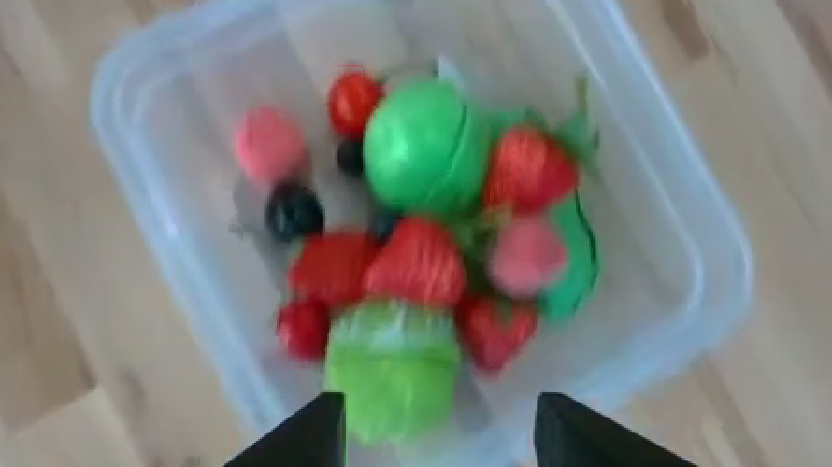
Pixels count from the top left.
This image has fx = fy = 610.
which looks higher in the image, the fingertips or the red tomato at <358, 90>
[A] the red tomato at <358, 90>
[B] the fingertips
[A]
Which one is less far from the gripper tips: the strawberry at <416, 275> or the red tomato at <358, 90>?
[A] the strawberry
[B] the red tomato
[A]
